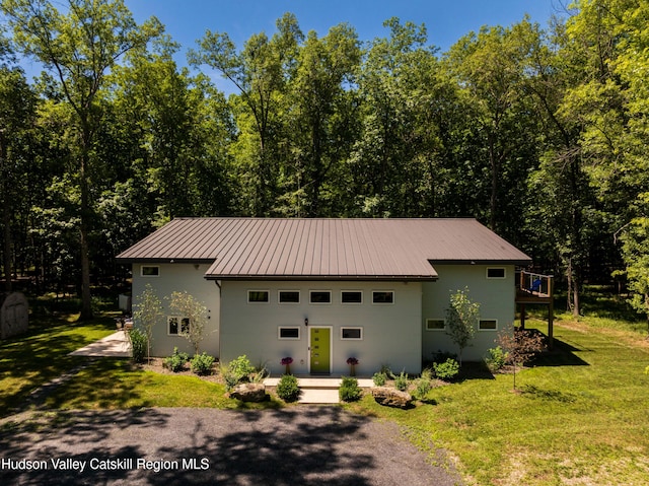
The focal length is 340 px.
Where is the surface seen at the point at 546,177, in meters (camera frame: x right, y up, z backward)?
(15.40, 4.58, -23.73)

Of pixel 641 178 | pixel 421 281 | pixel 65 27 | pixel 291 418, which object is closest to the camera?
pixel 291 418

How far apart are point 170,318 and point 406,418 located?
10786 mm

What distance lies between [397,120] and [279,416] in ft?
68.9

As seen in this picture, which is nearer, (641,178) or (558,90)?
(641,178)

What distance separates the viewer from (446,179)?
96.7ft

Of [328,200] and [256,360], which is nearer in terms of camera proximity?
[256,360]

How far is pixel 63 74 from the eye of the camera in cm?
2123

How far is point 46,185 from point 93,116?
1050cm

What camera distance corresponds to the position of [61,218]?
76.0 ft

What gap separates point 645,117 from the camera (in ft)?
48.2

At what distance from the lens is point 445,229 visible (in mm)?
18094

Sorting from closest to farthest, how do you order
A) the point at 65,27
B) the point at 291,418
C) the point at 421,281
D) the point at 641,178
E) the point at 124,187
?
the point at 291,418, the point at 421,281, the point at 641,178, the point at 65,27, the point at 124,187

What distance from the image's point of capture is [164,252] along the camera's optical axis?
15.5 metres

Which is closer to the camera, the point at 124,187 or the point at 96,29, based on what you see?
the point at 96,29

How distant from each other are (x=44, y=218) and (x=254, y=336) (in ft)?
68.1

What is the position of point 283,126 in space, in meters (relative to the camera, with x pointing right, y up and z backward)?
(-3.52, 9.99, -29.27)

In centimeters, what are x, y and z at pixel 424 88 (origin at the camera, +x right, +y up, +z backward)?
(778, 1201, -2661)

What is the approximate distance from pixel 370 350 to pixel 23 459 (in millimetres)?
10684

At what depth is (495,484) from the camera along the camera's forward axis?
24.5ft

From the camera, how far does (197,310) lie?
48.1 feet

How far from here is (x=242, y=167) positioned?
2855 centimetres

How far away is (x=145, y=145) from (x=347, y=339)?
22909 mm
